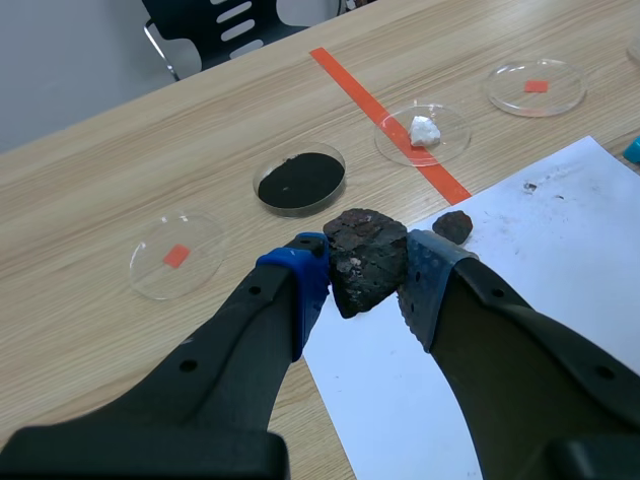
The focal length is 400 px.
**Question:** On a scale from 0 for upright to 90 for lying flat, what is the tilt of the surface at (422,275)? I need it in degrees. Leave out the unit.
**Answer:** 18

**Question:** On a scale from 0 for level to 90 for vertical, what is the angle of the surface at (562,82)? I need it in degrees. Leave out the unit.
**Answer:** 0

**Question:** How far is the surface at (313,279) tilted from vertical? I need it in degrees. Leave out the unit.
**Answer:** 0

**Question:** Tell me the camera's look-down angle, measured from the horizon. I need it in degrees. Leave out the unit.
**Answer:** 51

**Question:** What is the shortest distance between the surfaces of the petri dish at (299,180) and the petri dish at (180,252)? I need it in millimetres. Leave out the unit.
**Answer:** 44

